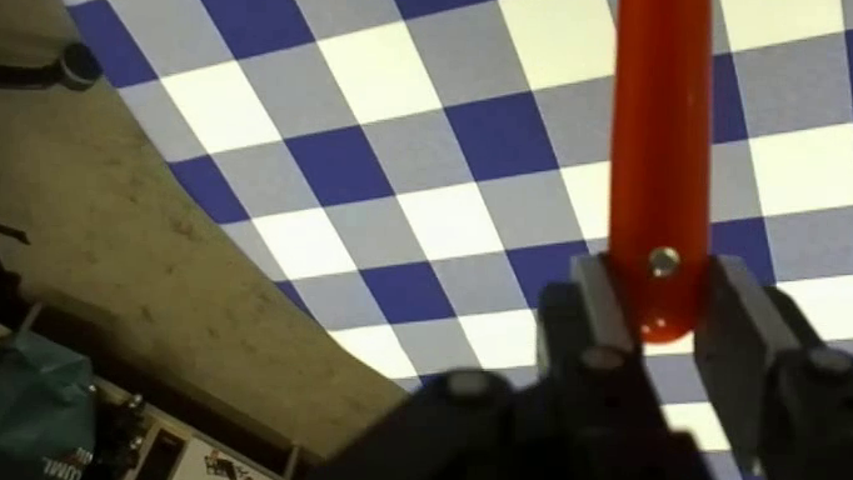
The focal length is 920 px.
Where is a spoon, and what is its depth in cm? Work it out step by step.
Location: (664, 55)
Edges: (617, 53), (712, 55)
Size in pixels = sqrt((712 - 617)**2 + (55 - 53)**2) = 95 px
True size ~ 1.5 cm
Depth = focal length * true size / size in pixels = 920 * 1.5 / 95 = 14.5 cm
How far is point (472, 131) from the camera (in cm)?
40.6
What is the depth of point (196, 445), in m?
1.869
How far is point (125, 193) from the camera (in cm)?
161.0
